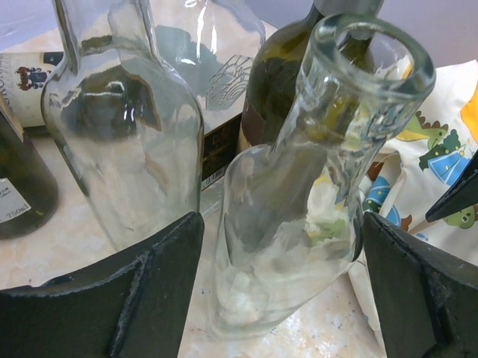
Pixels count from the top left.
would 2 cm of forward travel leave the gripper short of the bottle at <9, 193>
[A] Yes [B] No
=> A
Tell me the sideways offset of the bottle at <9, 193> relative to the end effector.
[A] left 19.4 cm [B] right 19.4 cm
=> A
